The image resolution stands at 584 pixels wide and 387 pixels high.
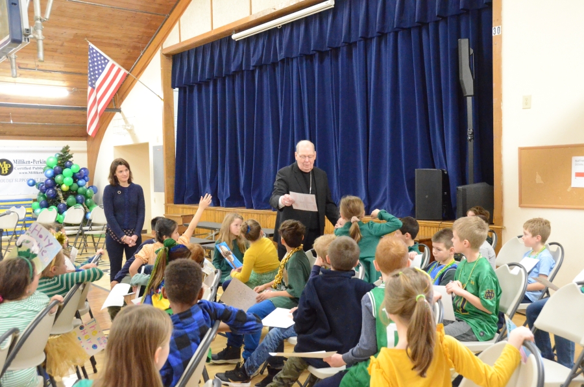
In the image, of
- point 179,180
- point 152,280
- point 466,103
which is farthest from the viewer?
point 179,180

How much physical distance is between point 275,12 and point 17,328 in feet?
19.3

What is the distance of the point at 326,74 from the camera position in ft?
22.4

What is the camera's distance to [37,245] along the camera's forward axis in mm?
2609

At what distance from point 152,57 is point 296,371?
8.44 meters

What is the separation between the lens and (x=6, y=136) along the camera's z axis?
11.5m

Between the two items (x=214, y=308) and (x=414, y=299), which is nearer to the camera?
(x=414, y=299)

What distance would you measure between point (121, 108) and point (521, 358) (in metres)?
10.6

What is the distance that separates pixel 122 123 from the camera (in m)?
10.9

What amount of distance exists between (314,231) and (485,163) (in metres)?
2.27

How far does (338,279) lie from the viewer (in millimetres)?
2184

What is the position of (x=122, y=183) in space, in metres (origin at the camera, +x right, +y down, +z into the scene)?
(-1.50, -0.09, 4.48)

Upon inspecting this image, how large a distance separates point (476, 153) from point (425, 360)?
4159mm

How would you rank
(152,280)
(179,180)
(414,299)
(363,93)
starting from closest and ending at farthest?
(414,299), (152,280), (363,93), (179,180)

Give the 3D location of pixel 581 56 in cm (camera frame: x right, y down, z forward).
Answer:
(242, -114, 423)

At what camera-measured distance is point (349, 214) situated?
3.39 meters

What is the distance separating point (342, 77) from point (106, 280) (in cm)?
408

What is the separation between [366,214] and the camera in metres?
6.29

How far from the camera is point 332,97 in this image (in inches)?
266

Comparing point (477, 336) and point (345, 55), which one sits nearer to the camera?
point (477, 336)

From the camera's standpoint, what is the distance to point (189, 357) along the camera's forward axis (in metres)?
1.82

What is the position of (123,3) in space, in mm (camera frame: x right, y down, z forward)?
(-2894, -3262, 8719)

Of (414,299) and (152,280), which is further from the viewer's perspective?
(152,280)
